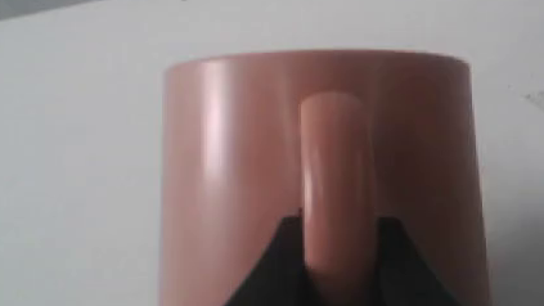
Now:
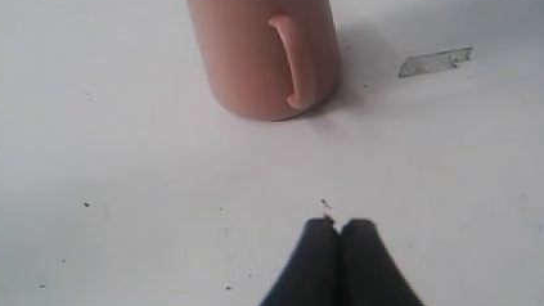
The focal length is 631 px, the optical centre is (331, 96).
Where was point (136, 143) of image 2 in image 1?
out of view
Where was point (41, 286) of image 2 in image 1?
out of view
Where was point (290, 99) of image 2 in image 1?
out of view
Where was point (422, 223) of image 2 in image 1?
out of view
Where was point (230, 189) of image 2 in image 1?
out of view
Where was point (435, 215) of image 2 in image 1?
out of view
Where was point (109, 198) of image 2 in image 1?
out of view
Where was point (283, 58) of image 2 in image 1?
out of view
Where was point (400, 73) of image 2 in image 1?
out of view
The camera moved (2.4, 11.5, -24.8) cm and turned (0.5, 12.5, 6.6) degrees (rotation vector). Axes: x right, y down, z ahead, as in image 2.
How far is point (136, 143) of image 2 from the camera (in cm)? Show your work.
Same point in image 1: out of view, so can't triangulate
Estimated depth ≈ 38.0 cm
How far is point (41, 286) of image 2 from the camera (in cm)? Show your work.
Same point in image 1: out of view, so can't triangulate
Estimated depth ≈ 30.1 cm
